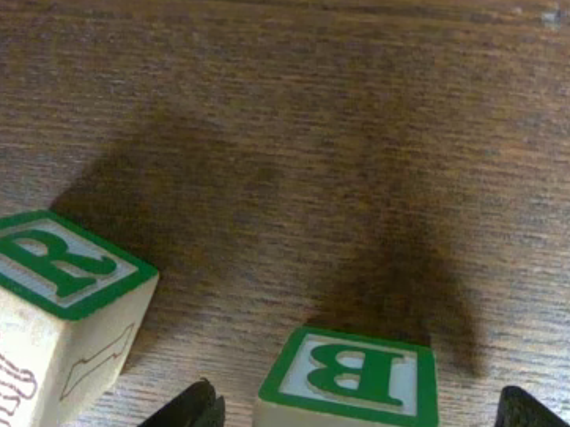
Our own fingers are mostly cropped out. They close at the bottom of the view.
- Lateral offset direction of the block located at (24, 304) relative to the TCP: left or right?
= left
